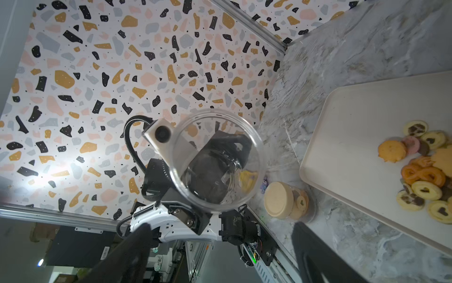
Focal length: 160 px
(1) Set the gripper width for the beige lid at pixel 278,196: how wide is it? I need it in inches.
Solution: 3.0 inches
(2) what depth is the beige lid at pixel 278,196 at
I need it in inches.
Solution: 15.2 inches
